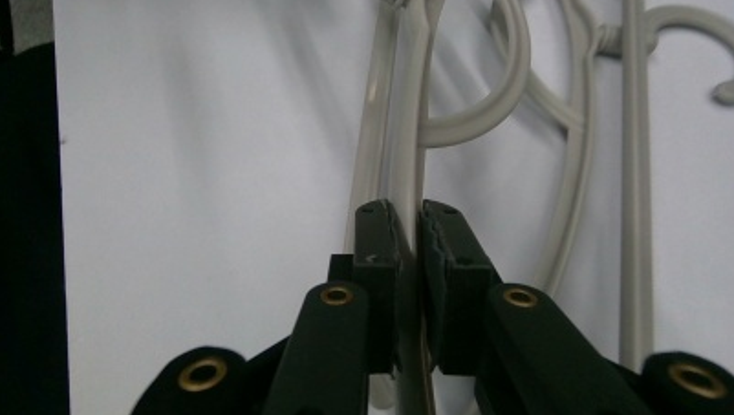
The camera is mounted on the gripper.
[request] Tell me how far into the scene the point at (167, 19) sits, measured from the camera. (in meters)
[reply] Around 0.217 m.
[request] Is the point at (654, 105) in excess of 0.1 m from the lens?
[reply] yes
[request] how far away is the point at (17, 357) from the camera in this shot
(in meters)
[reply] About 0.151 m from the camera.
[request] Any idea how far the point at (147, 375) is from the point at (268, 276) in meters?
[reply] About 0.052 m apart.
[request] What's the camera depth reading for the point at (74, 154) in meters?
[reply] Roughly 0.178 m.
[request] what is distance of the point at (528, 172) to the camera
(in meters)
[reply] Approximately 0.170 m.
